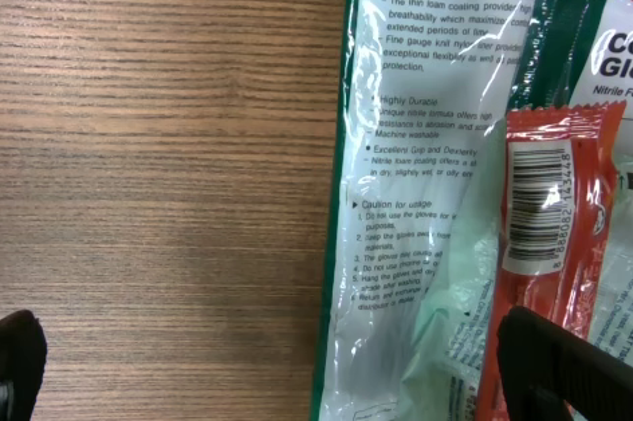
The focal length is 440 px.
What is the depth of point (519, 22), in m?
0.126
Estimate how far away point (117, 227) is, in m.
0.153
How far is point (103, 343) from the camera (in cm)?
16.5
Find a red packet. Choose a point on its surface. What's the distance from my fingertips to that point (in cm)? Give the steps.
Where the fingertips would meet: at (267, 334), depth ≈ 9.5 cm
Red packet: at (561, 172), depth ≈ 10.0 cm
Ahead = object depth - fingertip depth = 10.0 - 9.5 = 0.5 cm
Right of the fingertips ≈ 6.8 cm
Down from the fingertips ≈ -3.6 cm
Total distance = √(ahead² + right² + down²) = √(0.5² + 6.8² + (-3.6)²) = 7.7 cm
